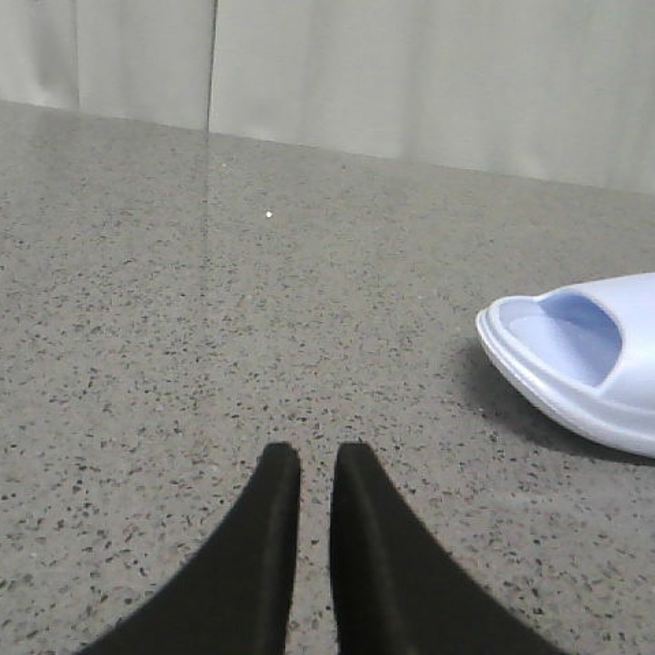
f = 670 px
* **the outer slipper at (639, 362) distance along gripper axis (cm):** 12.7
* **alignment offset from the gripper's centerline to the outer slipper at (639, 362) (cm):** right: 12.0, down: 3.7
